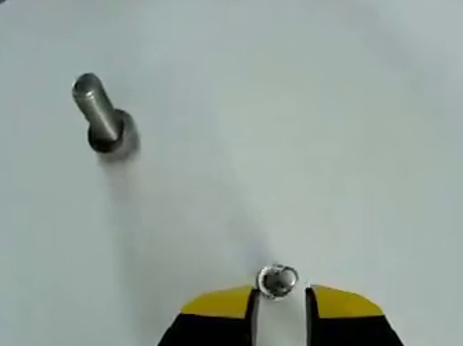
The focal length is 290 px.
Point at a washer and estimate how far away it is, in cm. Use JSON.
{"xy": [277, 281], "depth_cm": 16.5}
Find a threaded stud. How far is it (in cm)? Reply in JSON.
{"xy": [99, 111], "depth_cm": 15.2}
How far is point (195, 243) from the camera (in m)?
0.173
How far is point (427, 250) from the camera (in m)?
0.186
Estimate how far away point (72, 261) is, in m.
0.154
